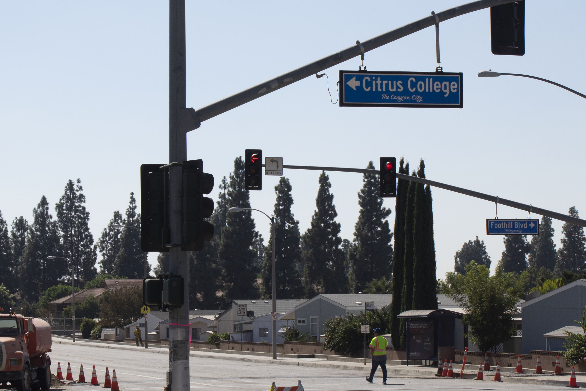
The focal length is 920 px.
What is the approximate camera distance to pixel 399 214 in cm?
5621

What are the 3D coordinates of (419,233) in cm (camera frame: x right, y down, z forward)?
(741, 222, 5469)

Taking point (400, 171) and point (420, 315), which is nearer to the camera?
point (420, 315)

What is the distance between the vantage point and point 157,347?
3090 inches

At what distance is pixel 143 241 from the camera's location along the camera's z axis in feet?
42.1

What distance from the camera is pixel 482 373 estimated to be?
35727 mm

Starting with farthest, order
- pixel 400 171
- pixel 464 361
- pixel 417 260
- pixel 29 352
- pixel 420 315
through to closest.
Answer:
pixel 400 171 → pixel 417 260 → pixel 420 315 → pixel 464 361 → pixel 29 352

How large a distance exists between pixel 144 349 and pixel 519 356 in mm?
40206

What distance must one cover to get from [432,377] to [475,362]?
8212 mm

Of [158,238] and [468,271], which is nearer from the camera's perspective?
[158,238]

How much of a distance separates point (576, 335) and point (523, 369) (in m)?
3.52

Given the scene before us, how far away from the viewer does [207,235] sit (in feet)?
41.5

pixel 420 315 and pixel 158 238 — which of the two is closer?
pixel 158 238

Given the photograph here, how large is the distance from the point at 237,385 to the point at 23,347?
24.0ft

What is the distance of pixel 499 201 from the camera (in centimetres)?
2976

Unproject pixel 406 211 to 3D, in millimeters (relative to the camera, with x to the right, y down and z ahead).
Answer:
(6860, 949, 56149)

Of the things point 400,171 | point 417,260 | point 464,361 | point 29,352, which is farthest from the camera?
point 400,171

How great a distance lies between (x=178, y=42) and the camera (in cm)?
1334

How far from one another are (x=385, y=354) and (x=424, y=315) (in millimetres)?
15713

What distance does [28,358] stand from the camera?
27.4 metres

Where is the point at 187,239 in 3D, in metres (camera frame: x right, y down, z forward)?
(-1.44, 0.60, 12.50)

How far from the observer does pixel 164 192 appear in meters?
12.9

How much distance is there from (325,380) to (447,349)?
12.8 meters
